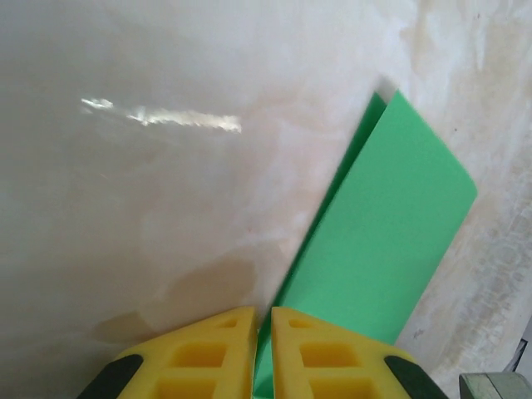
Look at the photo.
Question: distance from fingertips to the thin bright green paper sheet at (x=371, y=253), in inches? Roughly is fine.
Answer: 2

